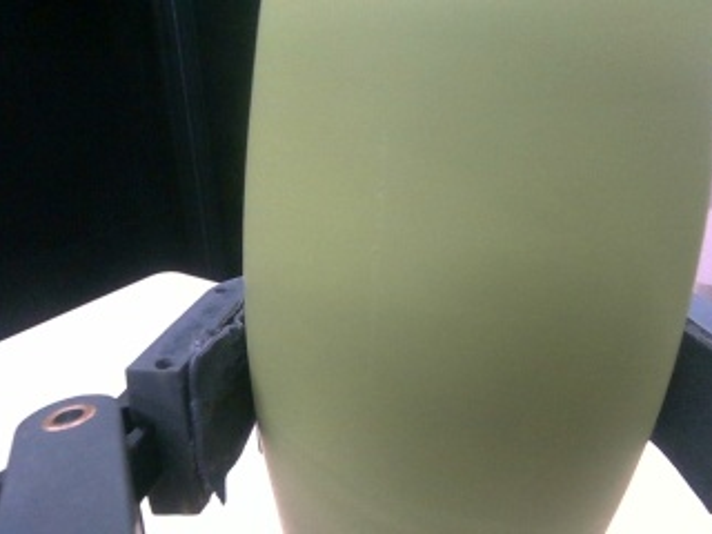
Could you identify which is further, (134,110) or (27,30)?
(134,110)

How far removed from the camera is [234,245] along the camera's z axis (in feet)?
5.44

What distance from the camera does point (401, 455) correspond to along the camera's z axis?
0.206ft

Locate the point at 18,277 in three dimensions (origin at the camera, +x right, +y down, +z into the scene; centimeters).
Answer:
(-78.4, 2.4, 119.6)

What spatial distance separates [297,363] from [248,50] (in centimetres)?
142.1

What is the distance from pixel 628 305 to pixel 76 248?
1461 millimetres

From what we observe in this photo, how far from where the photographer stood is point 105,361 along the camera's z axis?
480 mm

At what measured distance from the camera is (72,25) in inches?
46.55

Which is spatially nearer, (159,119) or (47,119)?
(47,119)

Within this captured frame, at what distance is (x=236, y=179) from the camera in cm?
151.4

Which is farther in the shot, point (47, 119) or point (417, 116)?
point (47, 119)

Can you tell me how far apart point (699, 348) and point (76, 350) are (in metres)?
0.54

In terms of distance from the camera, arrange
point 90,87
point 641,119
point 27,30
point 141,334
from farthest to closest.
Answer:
point 90,87, point 27,30, point 141,334, point 641,119

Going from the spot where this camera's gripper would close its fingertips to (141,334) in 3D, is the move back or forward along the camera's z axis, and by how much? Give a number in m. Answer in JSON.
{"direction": "forward", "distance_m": 0.414}

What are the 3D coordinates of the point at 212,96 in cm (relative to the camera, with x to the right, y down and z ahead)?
(-41.1, -49.2, 143.6)

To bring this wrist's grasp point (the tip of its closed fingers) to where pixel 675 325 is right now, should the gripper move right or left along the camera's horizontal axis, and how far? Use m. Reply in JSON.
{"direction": "right", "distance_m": 0.023}

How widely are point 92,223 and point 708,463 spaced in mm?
1474

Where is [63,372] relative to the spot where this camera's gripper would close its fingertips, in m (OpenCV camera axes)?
(-0.284, 0.090, 0.352)

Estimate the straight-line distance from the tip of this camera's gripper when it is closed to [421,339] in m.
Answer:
0.06

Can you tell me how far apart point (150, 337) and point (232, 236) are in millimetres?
1135

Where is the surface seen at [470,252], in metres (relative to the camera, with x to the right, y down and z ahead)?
(0.013, -0.002, 0.052)

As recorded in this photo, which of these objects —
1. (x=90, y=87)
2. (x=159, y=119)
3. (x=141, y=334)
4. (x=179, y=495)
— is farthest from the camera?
(x=159, y=119)

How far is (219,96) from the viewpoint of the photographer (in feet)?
4.67

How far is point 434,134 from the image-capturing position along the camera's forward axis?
5.0cm

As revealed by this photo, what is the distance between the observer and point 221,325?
0.08 metres

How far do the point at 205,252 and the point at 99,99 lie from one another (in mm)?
515

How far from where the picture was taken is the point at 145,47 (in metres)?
1.36
